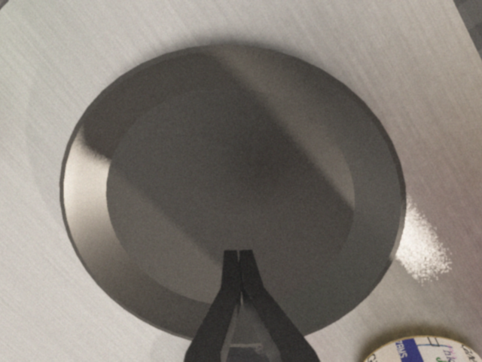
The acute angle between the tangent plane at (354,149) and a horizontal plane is 33 degrees.
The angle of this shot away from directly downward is 26 degrees.
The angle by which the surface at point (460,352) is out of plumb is 0 degrees.
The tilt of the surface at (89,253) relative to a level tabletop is 36 degrees.
